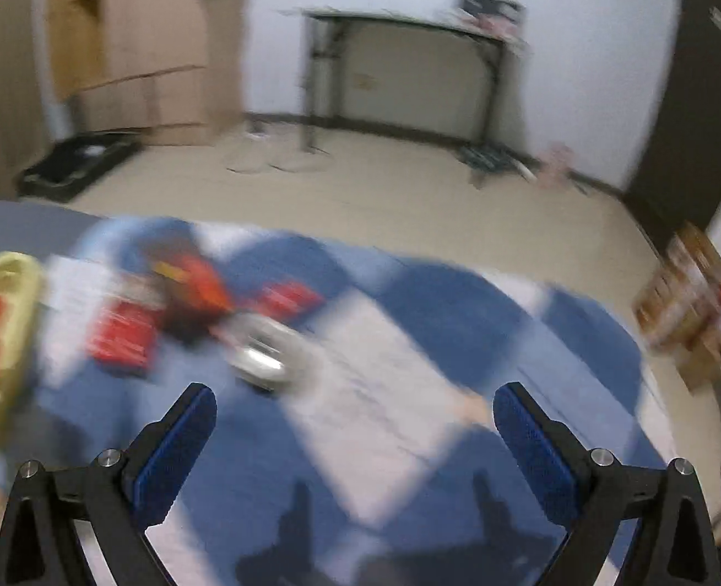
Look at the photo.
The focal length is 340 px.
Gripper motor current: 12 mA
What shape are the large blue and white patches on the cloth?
They are diamond-shaped.

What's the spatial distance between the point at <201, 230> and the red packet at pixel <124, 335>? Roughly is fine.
0.2 m

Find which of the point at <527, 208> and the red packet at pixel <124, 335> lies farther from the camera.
the point at <527, 208>

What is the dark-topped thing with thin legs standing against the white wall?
It is a table.

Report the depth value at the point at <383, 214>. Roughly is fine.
1.5 m

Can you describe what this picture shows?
A two-fingered gripper is held over a blue and white patterned cloth with some blurry red items and a shiny silver object on it, in a room with a table against the far wall and cardboard boxes on the floor.

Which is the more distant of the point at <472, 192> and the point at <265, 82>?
the point at <265, 82>

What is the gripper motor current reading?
12 mA

